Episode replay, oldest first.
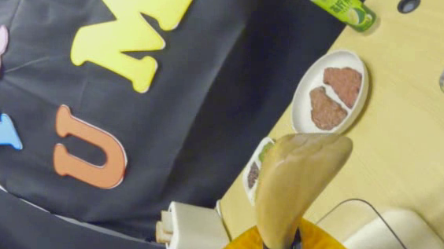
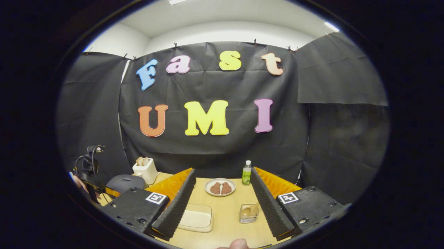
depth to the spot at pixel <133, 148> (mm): 777
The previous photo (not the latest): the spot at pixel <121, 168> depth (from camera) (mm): 818
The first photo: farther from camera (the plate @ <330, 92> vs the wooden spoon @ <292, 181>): plate
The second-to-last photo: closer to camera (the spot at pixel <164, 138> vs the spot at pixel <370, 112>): spot at pixel <370, 112>
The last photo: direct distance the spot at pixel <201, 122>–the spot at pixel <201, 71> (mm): 506
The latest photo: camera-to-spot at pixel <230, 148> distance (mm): 880
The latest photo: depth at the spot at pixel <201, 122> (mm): 892
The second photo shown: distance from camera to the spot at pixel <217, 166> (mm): 890
